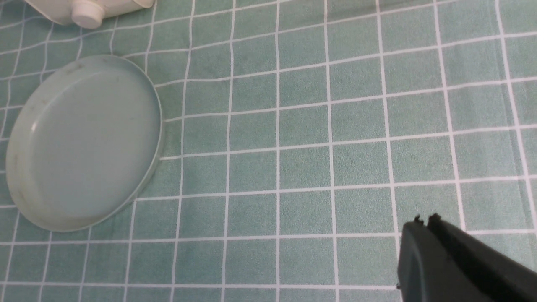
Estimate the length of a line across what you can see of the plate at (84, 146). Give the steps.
Actual size ≈ 19.4 cm
Edges: (11, 195), (156, 92)
Size in pixels = √((156 − 11)² + (195 − 92)²) = 178 px
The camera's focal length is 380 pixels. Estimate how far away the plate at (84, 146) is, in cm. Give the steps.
Depth = focal length × actual size / size in pixels = 380 × 19.4 / 178 = 41.4 cm
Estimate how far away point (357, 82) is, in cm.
34.6
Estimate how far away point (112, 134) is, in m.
0.411
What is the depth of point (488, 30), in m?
0.323
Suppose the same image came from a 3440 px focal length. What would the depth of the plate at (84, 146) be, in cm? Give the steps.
Depth = focal length × actual size / size in pixels = 3440 × 19.4 / 178 = 374.9 cm
